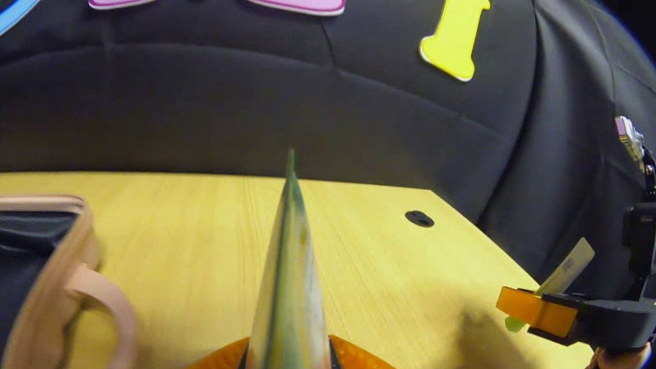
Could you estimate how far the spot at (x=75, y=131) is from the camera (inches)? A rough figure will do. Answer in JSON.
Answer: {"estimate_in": 11}
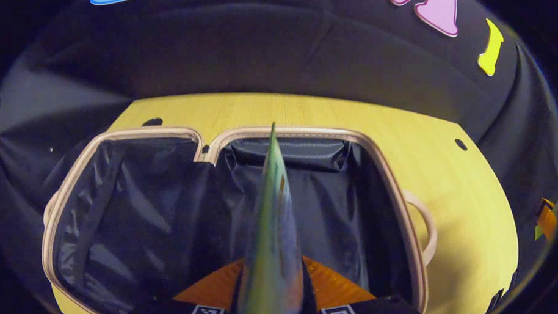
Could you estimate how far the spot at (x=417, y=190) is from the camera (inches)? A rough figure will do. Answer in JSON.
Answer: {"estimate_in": 12}
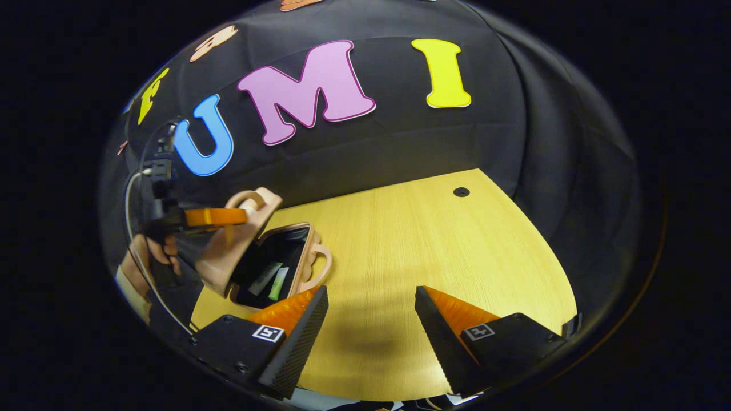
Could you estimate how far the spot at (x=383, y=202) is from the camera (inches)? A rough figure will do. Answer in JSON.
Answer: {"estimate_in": 24}
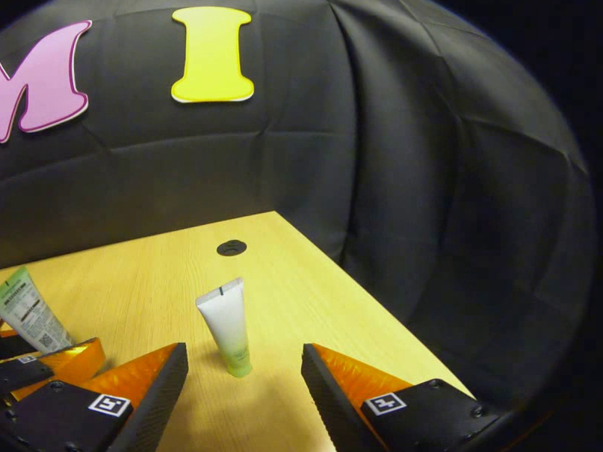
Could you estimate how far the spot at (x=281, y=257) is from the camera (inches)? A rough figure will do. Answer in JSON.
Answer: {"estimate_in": 15}
